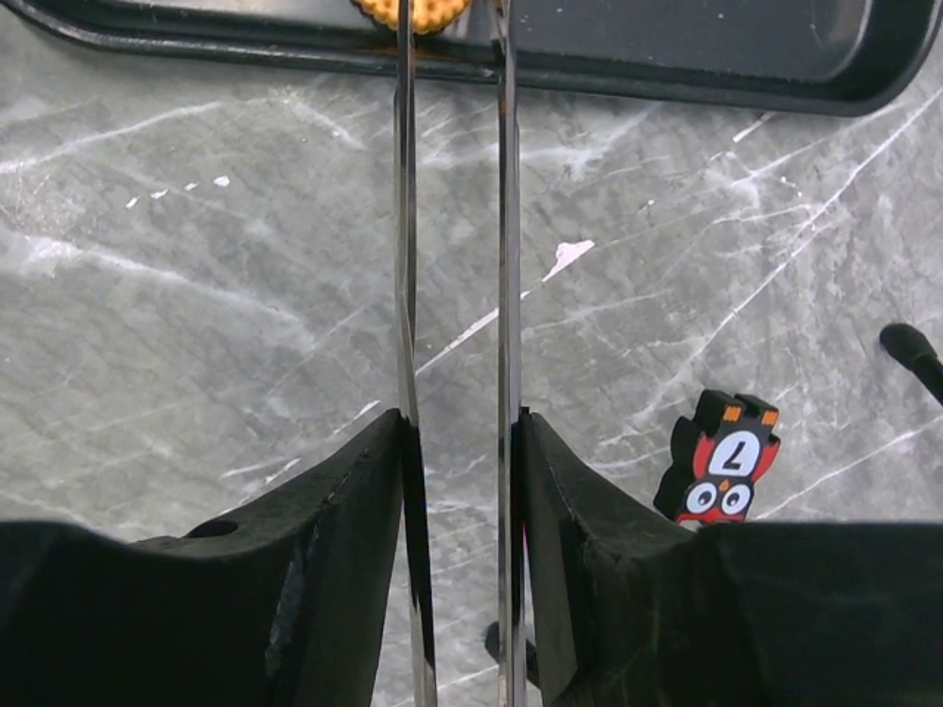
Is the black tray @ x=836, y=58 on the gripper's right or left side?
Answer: right
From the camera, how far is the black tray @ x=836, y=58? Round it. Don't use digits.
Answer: twenty-five centimetres
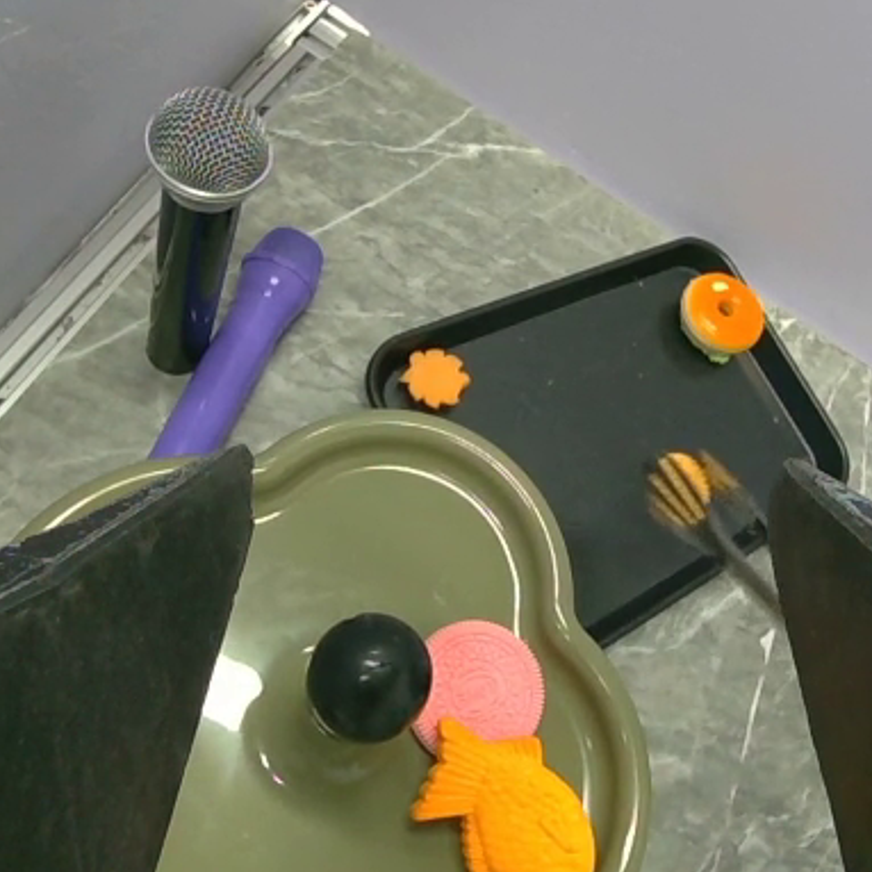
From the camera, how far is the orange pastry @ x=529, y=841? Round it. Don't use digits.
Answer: twenty-five centimetres
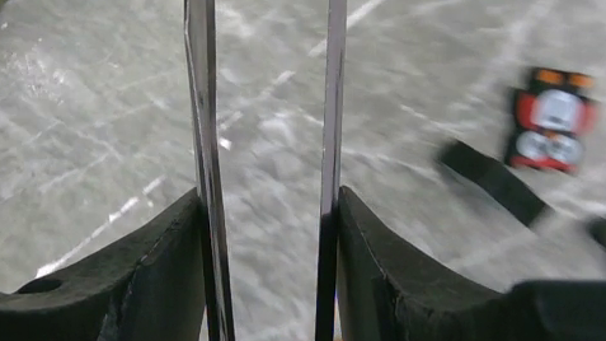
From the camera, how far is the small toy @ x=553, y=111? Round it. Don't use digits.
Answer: thirty-three centimetres
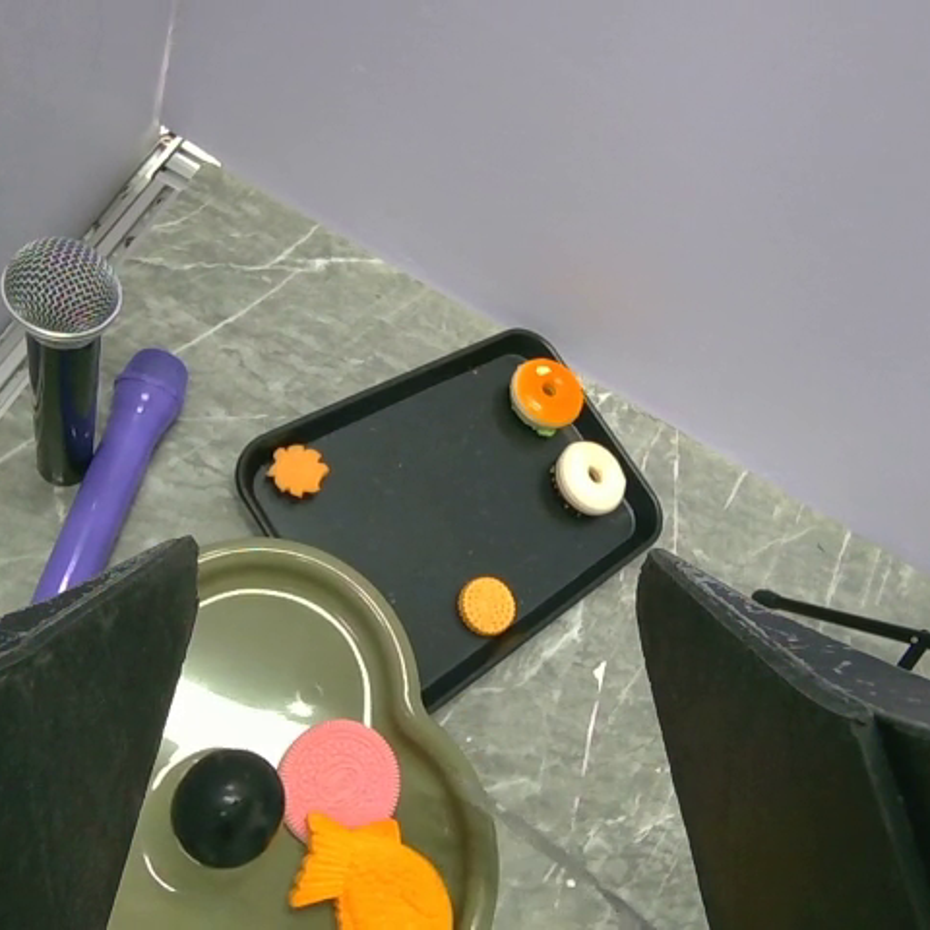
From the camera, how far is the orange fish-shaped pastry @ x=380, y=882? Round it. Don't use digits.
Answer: twenty-five centimetres
